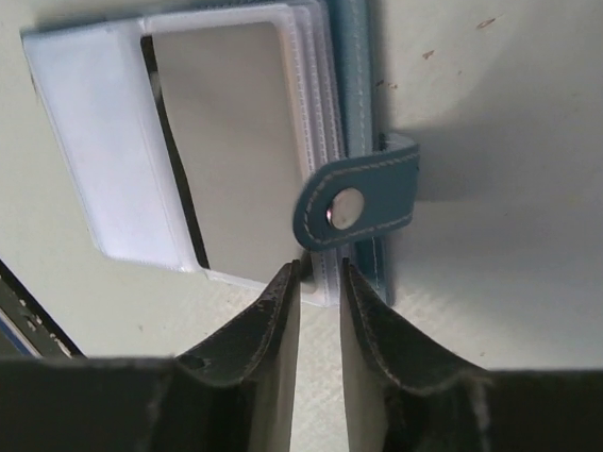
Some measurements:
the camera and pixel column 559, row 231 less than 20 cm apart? Yes.
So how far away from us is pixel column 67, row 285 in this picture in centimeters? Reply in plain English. Depth: 28.6 cm.
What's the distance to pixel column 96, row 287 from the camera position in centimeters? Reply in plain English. 26.6 cm or so.
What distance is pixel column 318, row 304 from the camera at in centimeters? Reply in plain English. I'd say 15.7 cm.
